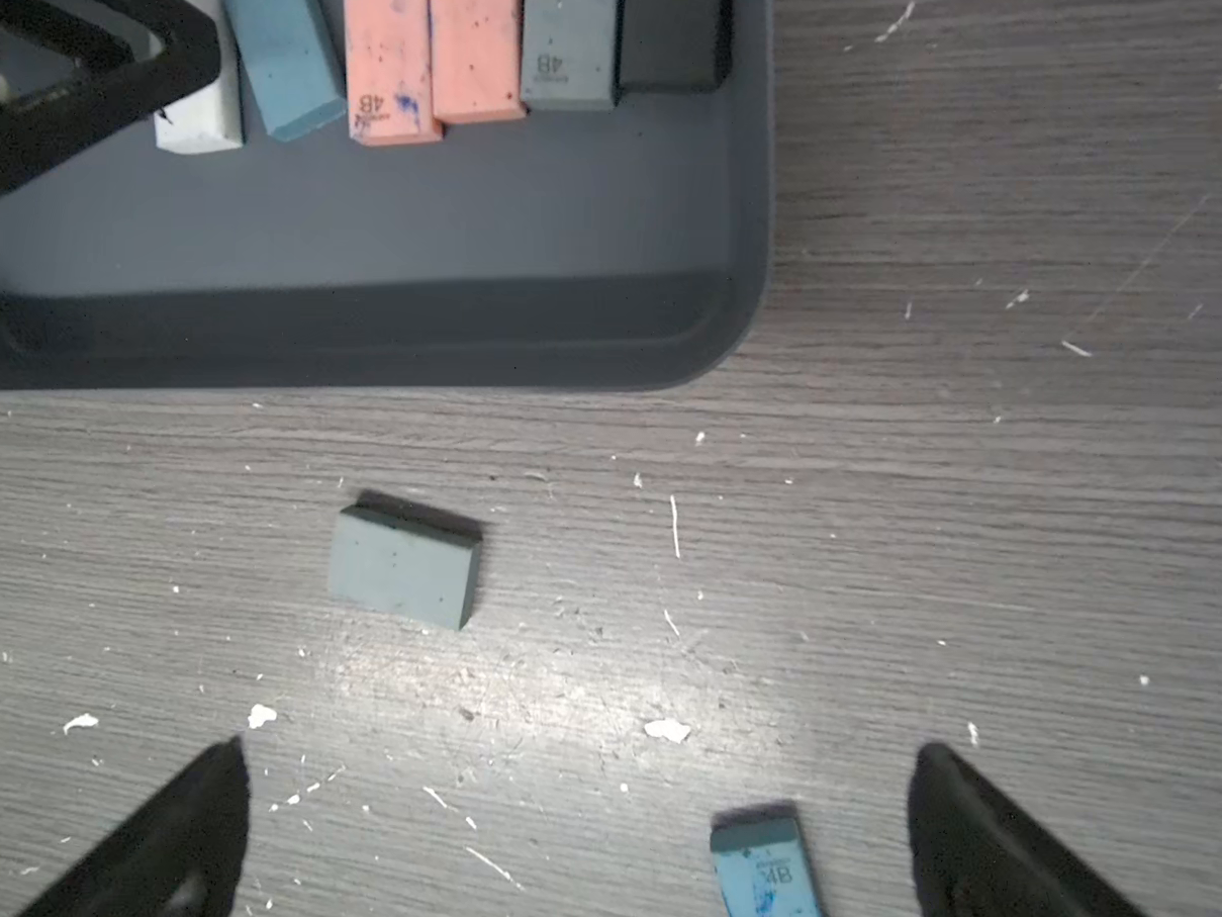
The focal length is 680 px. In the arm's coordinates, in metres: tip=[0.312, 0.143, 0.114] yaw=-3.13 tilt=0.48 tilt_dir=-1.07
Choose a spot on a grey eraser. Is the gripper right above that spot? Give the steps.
Grey eraser: at (406, 562)
Spot straight below the gripper: (683, 560)
Offset right in the picture ≈ -0.082 m
Offset up in the picture ≈ -0.004 m
Picture right, in the arm's axes = (cos(yaw), sin(yaw)) = (cos(-3.13), sin(-3.13)) = (-1.000, -0.012)
Picture up, in the arm's axes = (-sin(yaw), cos(yaw)) = (0.012, -1.000)
Move = offset right × picture right + offset up × picture up = -0.082 × (-1.000, -0.012) + (-0.004) × (0.012, -1.000) = (0.082, 0.005) m
New position = tip + move = (0.312, 0.143) + (0.082, 0.005) = (0.394, 0.148) m
Distance to move = √(0.082² + 0.005²) = 0.082 m
Lined up (within 0.02 m)? 0.082 ≥ 0.02, so no
